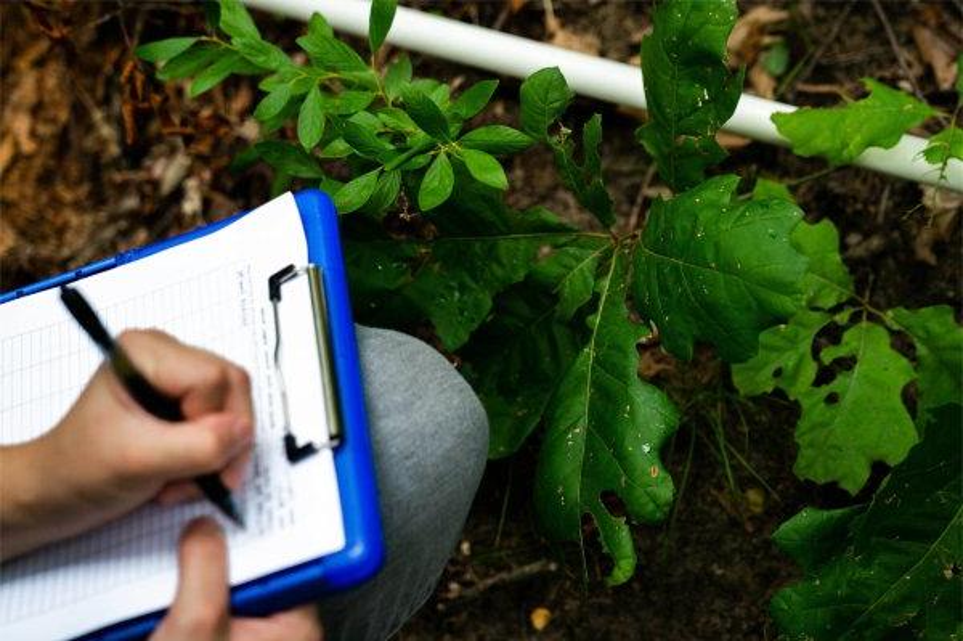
The longest side of the clipboard clip at (323,360) is approximately 0.094 m.
A straight line from the twig at (501,580) to the clipboard clip at (323,360) would be 0.414 m long.
Tip to tip, the black pen measures about 0.138 m.
Physically, the twig at (501,580) is about 0.087 m in length.
